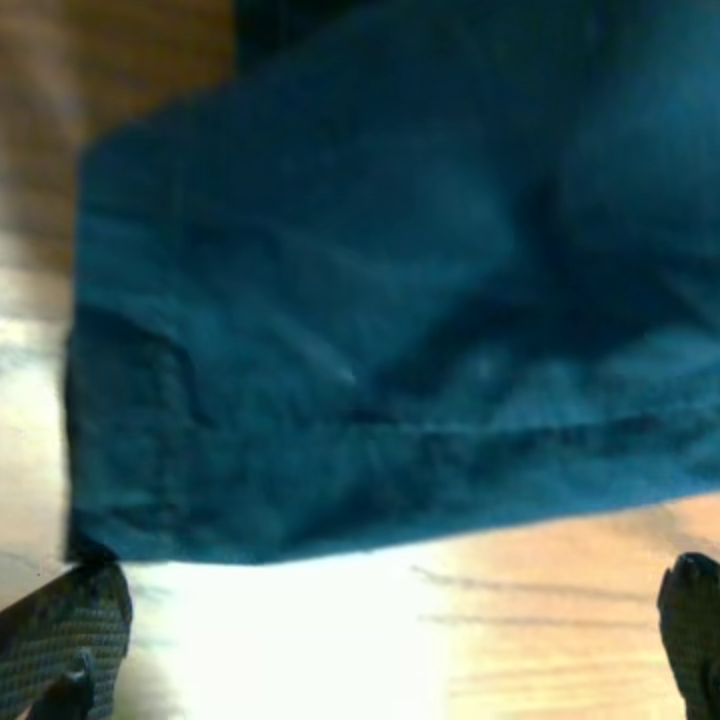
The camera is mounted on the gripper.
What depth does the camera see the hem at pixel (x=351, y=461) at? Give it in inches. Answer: 6.0in.
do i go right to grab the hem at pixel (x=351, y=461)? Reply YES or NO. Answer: NO.
